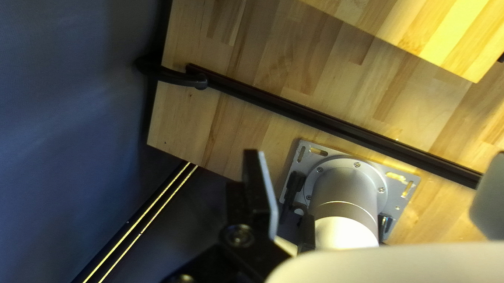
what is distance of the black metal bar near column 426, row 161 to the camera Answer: 55.3 centimeters
